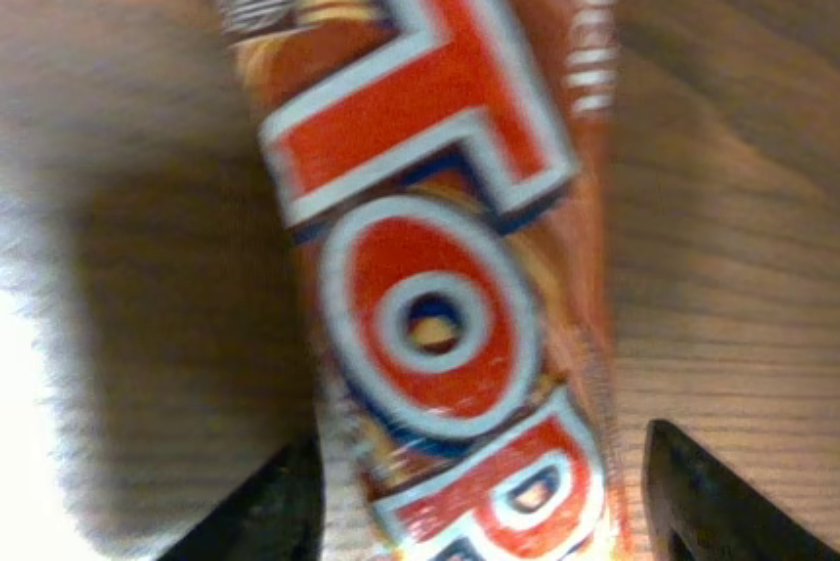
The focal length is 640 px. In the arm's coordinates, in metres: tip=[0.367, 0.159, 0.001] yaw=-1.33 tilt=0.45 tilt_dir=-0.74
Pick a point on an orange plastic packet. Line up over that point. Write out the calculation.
Orange plastic packet: pixel (419, 14)
Where the gripper would land: (461, 486)
Gap right in the image ≈ -0.011 m
Gap up in the image ≈ 0.063 m
Image right, in the arm's axes = (cos(yaw), sin(yaw)) = (cos(-1.33), sin(-1.33)) = (0.238, -0.971)
Image up, in the arm's axes = (-sin(yaw), cos(yaw)) = (0.971, 0.238)
Move = gap right × image right + gap up × image up = -0.011 × (0.238, -0.971) + 0.063 × (0.971, 0.238) = (0.059, 0.026) m
Goal = tip + move = (0.367, 0.159) + (0.059, 0.026) = (0.426, 0.185) m
Distance to move = √(0.059² + 0.026²) = 0.064 m
Lined up before the move (within 0.02 m)? 0.064 ≥ 0.02, so no
